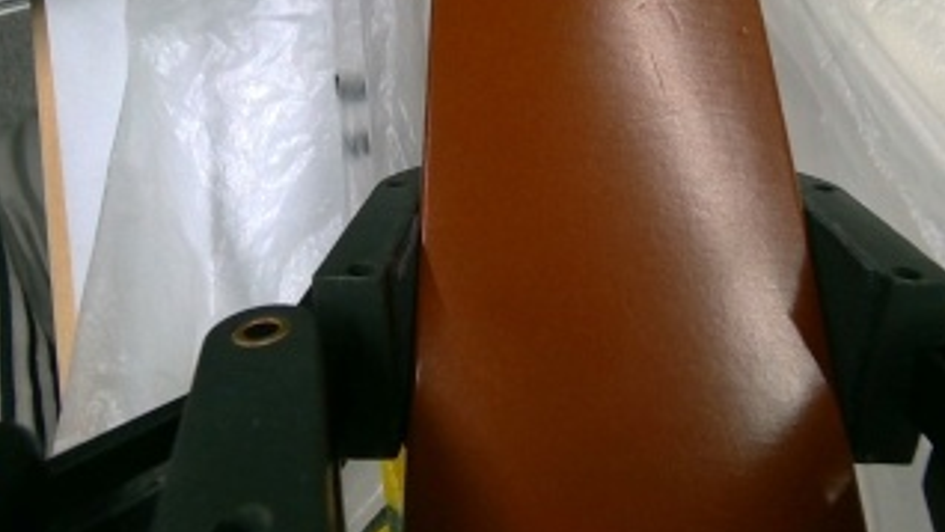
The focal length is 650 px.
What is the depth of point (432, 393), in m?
0.078
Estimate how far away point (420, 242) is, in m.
0.086
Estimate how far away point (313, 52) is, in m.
0.203
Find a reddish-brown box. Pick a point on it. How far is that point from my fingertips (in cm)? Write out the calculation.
Where the fingertips would meet: pixel (596, 230), depth: about 11.2 cm
Reddish-brown box: pixel (601, 179), depth: about 8.9 cm
Ahead = object depth - fingertip depth = 8.9 - 11.2 = -2.3 cm
Right of the fingertips: about -0.1 cm
Down from the fingertips: about -0.8 cm
Total distance = sqrt(ahead^2 + right^2 + down^2) = sqrt((-2.3)^2 + (-0.1)^2 + (-0.8)^2) = 2.4 cm
